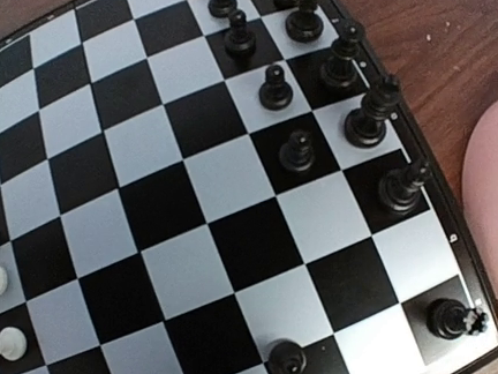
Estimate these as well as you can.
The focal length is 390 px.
<question>What's the depth to the board at (163,251), in cm?</question>
<answer>16 cm</answer>
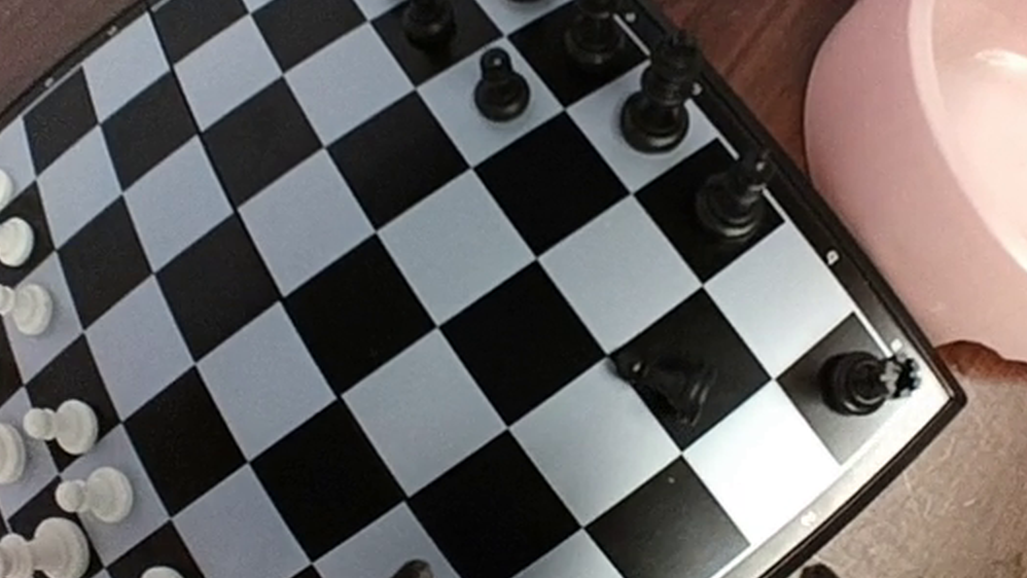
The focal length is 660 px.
<question>What's the depth to the smooth pink two-bowl dish at (1006,135), in cm?</question>
<answer>21 cm</answer>
